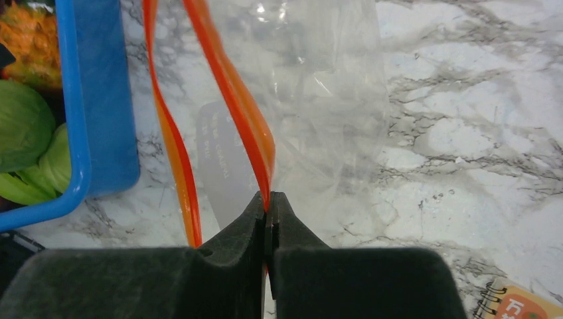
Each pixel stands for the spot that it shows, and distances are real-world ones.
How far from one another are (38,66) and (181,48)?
16.8 cm

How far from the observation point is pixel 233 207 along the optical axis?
371mm

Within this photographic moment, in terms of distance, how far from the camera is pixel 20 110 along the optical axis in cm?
29.5

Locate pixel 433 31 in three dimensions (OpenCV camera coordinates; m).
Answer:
(0.181, -0.157, 0.345)

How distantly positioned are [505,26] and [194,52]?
392 mm

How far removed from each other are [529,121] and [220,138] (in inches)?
14.31

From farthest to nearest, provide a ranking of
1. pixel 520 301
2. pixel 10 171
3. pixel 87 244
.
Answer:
pixel 87 244 > pixel 10 171 > pixel 520 301

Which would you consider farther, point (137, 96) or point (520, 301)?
point (137, 96)

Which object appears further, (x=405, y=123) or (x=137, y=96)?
(x=137, y=96)

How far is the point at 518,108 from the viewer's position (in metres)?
0.317

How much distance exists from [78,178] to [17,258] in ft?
0.881

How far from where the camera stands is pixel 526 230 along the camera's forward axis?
30.3 centimetres

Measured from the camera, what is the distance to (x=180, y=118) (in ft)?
1.310

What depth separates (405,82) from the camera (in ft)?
1.131

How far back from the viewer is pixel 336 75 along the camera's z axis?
362 mm

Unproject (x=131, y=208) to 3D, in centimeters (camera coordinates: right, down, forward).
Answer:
(-21.3, 6.5, 40.0)

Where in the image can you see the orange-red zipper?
(245, 106)

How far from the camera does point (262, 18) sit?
0.392 meters
